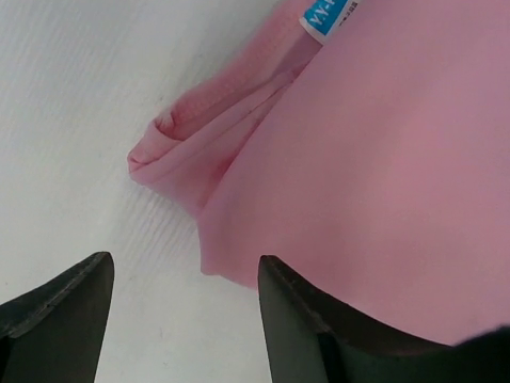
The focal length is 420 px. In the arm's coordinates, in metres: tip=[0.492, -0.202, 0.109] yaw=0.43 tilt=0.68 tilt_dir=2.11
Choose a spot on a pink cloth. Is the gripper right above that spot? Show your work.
Pink cloth: pixel (377, 160)
Spot straight below the gripper: (200, 223)
Error right in the picture: about 0.082 m
Error up in the picture: about 0.033 m
Picture right, in the arm's axes = (cos(yaw), sin(yaw)) = (cos(0.43), sin(0.43)) = (0.909, 0.417)
Picture up, in the arm's axes = (-sin(yaw), cos(yaw)) = (-0.417, 0.909)
Move = error right * picture right + error up * picture up = 0.082 * (0.909, 0.417) + 0.033 * (-0.417, 0.909) = (0.061, 0.064) m
Target = tip + move = (0.492, -0.202) + (0.061, 0.064) = (0.553, -0.138) m
Length of the move = sqrt(0.061^2 + 0.064^2) = 0.088 m
Lined up (within 0.02 m)? 0.088 >= 0.02, so no
